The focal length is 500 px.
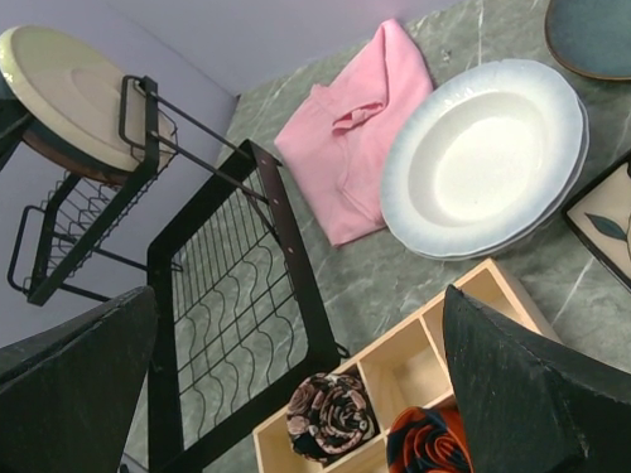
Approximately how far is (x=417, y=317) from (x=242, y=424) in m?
0.240

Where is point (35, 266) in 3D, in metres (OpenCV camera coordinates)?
(-0.361, 0.039, 0.633)

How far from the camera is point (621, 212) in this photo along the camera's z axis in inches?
15.50

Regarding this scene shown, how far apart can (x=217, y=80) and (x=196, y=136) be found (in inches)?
5.17

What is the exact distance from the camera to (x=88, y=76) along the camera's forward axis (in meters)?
0.554

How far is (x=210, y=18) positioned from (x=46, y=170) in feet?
1.239

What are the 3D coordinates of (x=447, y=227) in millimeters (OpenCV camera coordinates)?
(125, -8, 471)

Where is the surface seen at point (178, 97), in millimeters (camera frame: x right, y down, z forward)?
(-273, -276, 984)

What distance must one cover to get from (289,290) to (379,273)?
12.3cm

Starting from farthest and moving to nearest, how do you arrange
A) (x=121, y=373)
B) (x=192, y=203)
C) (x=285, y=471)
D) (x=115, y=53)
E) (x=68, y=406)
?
(x=115, y=53)
(x=192, y=203)
(x=285, y=471)
(x=121, y=373)
(x=68, y=406)

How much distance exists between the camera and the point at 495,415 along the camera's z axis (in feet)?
0.336

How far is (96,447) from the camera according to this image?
4.30 inches

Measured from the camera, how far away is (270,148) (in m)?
0.851

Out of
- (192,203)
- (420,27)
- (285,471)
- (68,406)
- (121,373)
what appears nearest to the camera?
(68,406)

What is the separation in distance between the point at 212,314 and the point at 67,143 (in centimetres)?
33.4

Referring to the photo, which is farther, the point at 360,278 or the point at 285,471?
the point at 360,278

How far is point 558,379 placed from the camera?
0.079m

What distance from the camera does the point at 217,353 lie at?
0.682 meters

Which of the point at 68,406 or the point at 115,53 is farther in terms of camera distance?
the point at 115,53

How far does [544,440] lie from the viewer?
0.080 metres

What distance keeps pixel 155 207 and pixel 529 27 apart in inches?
27.13

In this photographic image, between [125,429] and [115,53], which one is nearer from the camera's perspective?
[125,429]

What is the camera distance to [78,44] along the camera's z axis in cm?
57.9
